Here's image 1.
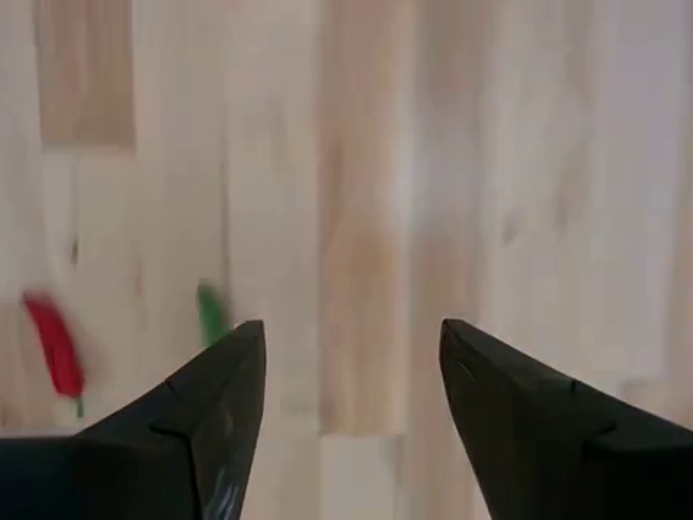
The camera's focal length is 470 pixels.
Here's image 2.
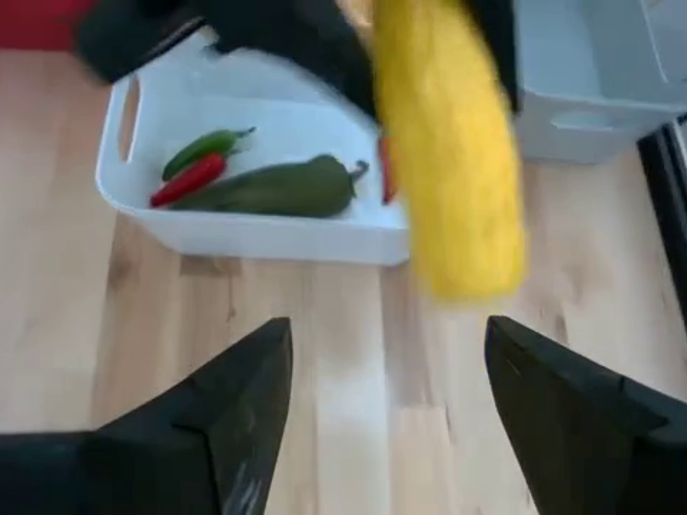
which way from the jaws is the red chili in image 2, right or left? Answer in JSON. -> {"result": "left"}
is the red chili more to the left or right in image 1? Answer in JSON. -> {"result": "left"}
